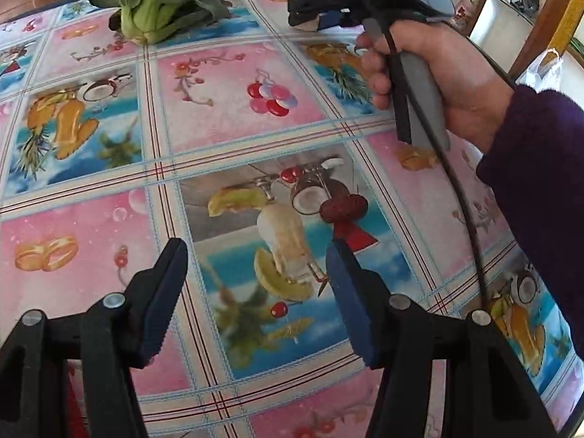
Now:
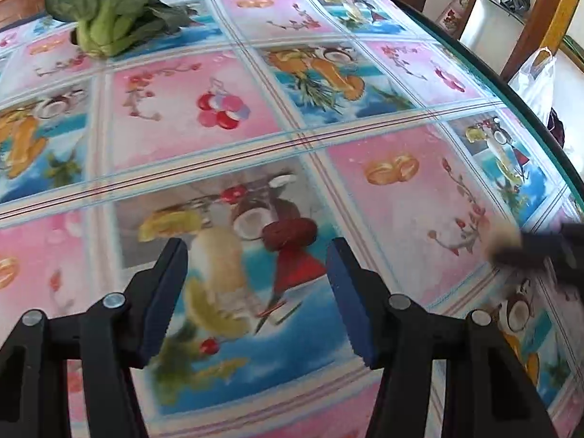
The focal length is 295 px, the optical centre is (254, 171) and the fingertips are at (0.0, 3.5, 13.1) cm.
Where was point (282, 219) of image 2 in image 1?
[335, 196]
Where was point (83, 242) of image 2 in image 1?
[148, 219]
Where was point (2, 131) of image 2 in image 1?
[43, 113]
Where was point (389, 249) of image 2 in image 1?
[422, 225]
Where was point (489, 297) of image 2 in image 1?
[502, 271]
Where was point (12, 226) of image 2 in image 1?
[66, 206]
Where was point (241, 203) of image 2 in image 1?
[298, 182]
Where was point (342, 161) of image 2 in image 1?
[380, 148]
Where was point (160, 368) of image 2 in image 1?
[235, 333]
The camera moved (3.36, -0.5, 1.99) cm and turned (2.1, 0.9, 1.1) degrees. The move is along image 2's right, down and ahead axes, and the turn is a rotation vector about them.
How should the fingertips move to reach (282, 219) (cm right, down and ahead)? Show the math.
Match in image 1: (335, 196)
Lens distortion: small
With the camera's turn undone = (335, 196) rotated by (-2.1, -0.9, -1.1) degrees = (331, 205)
Parallax in x = 331 - 282 = 49 px
Pixels from centre = 331 - 254 = 77 px
Depth = (focal length * move right - pixels from centre * move ahead) / parallax = (295 * 3.36 - 77 * 1.99) / 49 = (991.2 - 153.23) / 49 = 837.97 / 49 = 17.1 cm
Right of the camera = (x - centre x) * depth / focal length = (282 - 254) * 17.1 / 295 = 1.6 cm
Down from the camera = (y - centre y) * depth / focal length = (219 - 171) * 17.1 / 295 = 2.8 cm
From the fingertips = (right, down, depth) - fingertips = (1.6, 2.8, 17.1) - (0.0, 3.5, 13.1) = (1.6, -0.7, 4.0) cm
Would the fingertips close on that exact spot? no
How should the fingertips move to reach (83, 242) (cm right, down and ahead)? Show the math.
Match in image 1: (148, 219)
Lens distortion: too large to triangulate
Depth ~ 14.7 cm
Right of the camera ~ -10.0 cm
Down from the camera ~ 4.2 cm
From the fingertips = (right, down, depth) - fingertips = (-10.0, 4.2, 14.7) - (0.0, 3.5, 13.1) = (-10.0, 0.7, 1.6) cm
Would the fingertips close on that exact spot? no
